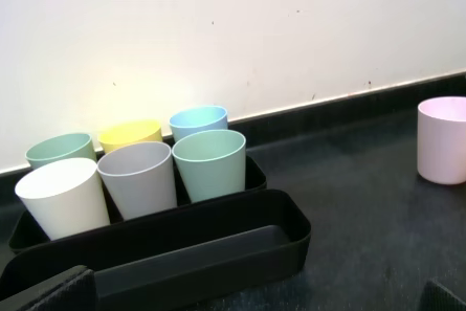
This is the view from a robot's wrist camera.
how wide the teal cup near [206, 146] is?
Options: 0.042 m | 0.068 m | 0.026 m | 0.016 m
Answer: 0.068 m
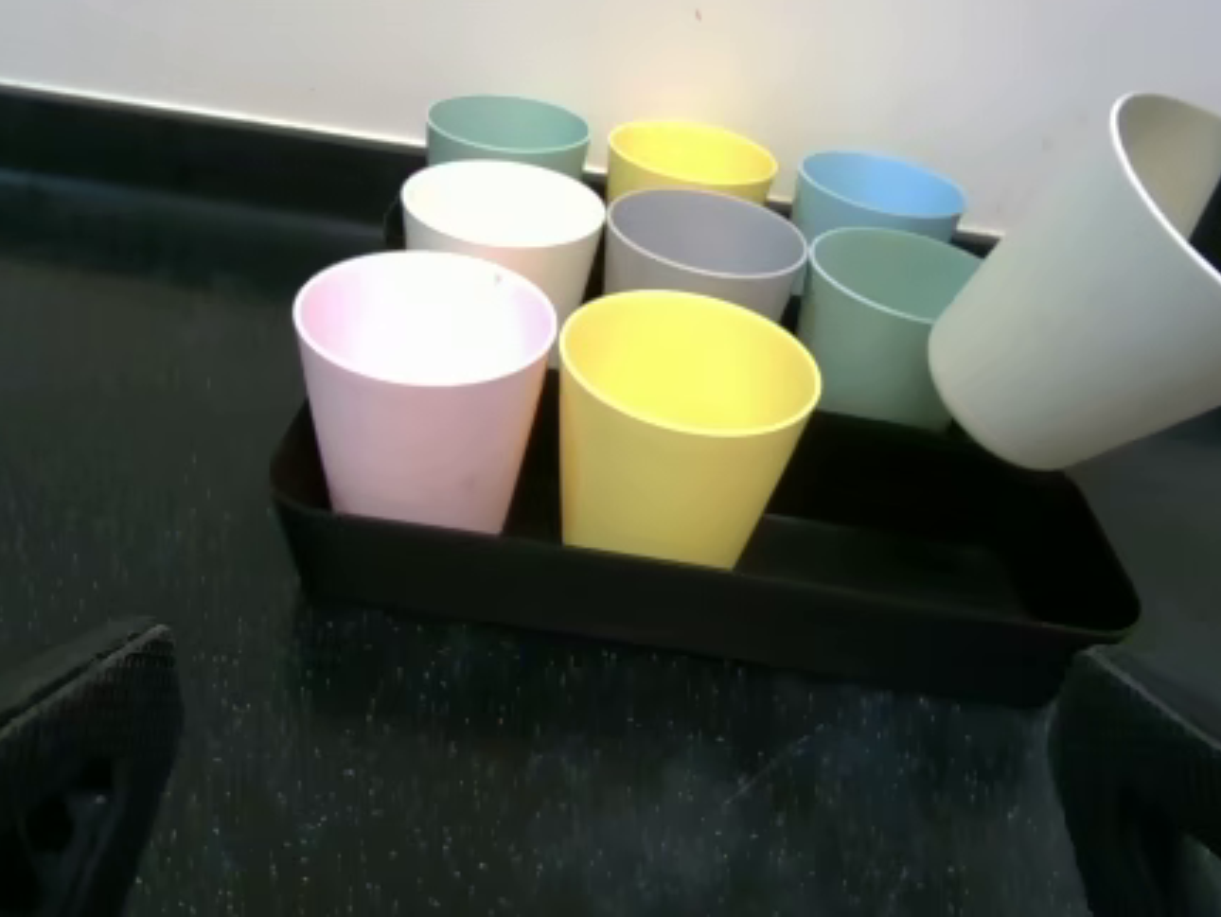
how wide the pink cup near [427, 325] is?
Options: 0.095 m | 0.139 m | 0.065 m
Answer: 0.065 m
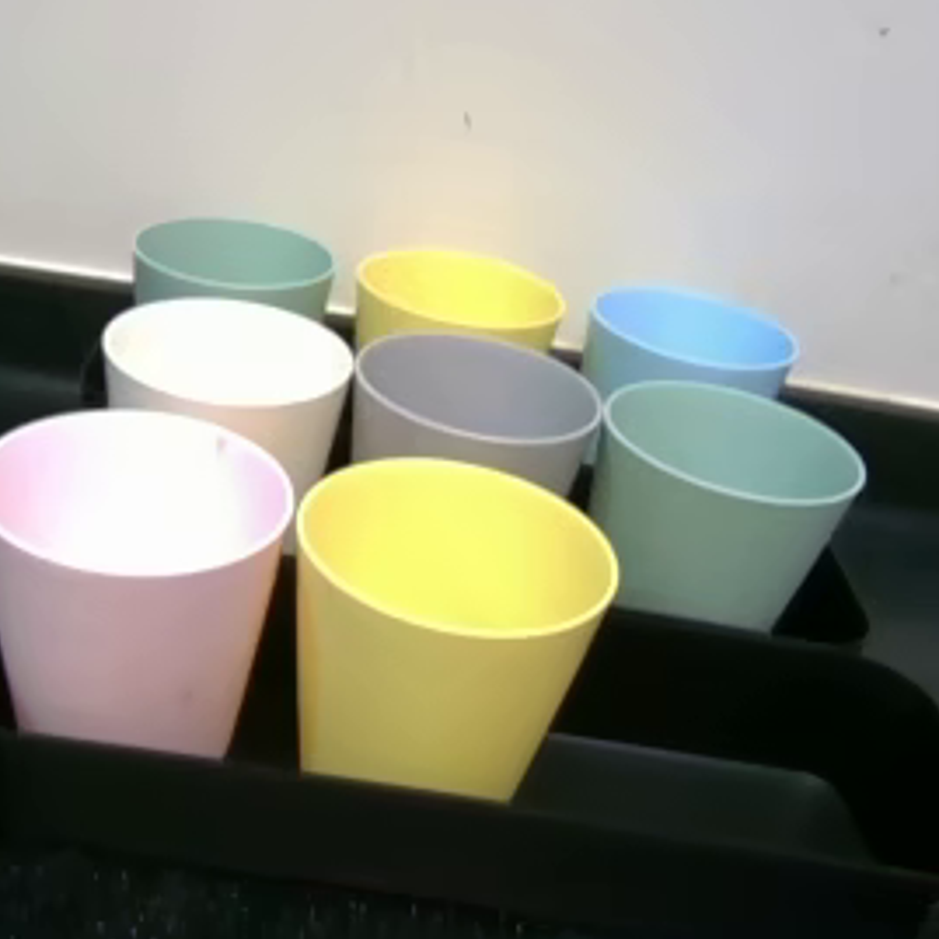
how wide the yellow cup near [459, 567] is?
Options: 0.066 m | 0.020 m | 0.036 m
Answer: 0.066 m
